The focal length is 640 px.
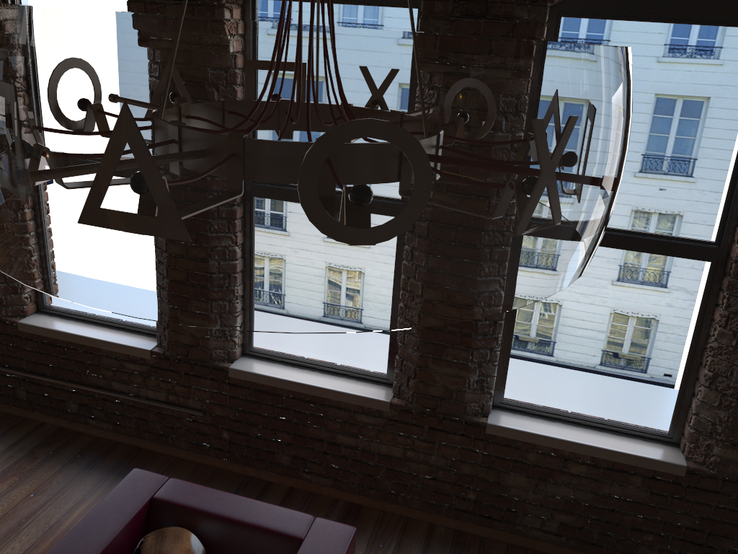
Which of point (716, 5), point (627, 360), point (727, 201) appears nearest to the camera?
point (716, 5)

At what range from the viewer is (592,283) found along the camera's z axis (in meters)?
3.10

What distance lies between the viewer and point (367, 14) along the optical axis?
3.05 meters

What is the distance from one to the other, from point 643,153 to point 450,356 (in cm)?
133

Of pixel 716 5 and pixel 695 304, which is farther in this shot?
pixel 695 304

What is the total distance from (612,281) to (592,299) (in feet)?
0.42

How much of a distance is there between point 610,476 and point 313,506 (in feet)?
5.26

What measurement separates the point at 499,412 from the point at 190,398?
5.90 feet

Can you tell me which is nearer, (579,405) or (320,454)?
(579,405)

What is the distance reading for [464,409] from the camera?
3.31 meters

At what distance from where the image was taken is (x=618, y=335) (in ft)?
10.3

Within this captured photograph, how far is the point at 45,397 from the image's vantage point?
13.5 ft

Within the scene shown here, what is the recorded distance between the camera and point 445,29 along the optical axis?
274 centimetres

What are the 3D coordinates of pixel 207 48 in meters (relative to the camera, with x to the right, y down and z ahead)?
(-0.11, -0.14, 0.45)

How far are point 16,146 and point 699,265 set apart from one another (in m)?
3.03

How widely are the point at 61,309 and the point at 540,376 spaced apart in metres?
2.98

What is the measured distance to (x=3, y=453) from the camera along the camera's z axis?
3853 mm

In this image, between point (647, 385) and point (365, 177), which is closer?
point (365, 177)

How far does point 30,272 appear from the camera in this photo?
1.84 ft

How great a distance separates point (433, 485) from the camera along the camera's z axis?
3.49 m

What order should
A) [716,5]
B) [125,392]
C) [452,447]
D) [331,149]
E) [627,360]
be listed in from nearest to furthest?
[331,149] < [716,5] < [627,360] < [452,447] < [125,392]

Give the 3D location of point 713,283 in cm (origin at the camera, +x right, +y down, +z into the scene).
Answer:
(158, 16, 292)

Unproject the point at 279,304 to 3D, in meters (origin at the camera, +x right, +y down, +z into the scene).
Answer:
(-0.07, 0.05, 0.51)
